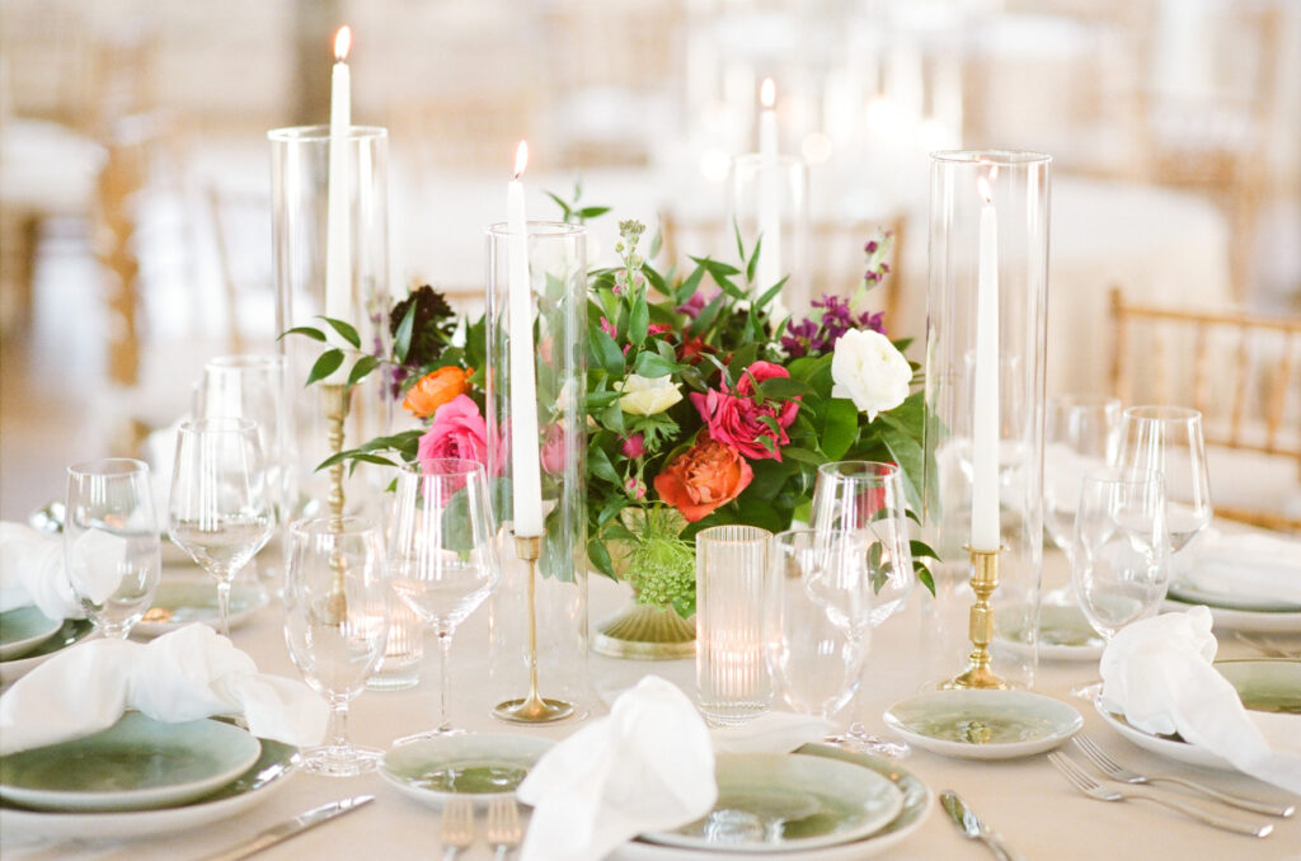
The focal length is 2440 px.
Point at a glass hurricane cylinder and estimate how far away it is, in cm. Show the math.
Location: (986, 405)
Endpoints: (986, 151), (994, 669)
Size in pixels = √((994 − 986)² + (669 − 151)²) = 518 px
Actual size ≈ 42.7 cm
Distance from the camera = focal length × actual size ÷ size in pixels = 2440 × 42.7 ÷ 518 = 201.1 cm
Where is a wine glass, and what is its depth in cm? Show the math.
Location: (883, 551)
Endpoints: (863, 461), (886, 754)
Size in pixels = √((886 − 863)² + (754 − 461)²) = 294 px
Actual size ≈ 21.4 cm
Distance from the camera = focal length × actual size ÷ size in pixels = 2440 × 21.4 ÷ 294 = 177.6 cm
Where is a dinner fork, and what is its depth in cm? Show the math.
Location: (1152, 796)
Endpoints: (1048, 760), (1269, 832)
Size in pixels = √((1269 − 1048)² + (832 − 760)²) = 232 px
Actual size ≈ 16.6 cm
Distance from the camera = focal length × actual size ÷ size in pixels = 2440 × 16.6 ÷ 232 = 174.6 cm
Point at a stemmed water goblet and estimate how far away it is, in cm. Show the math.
Location: (441, 554)
Endpoints: (441, 734), (444, 461)
Size in pixels = √((444 − 441)² + (734 − 461)²) = 273 px
Actual size ≈ 20.0 cm
Distance from the camera = focal length × actual size ÷ size in pixels = 2440 × 20.0 ÷ 273 = 178.8 cm
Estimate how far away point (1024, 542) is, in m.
2.041
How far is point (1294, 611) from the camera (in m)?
2.098
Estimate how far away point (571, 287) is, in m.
1.885
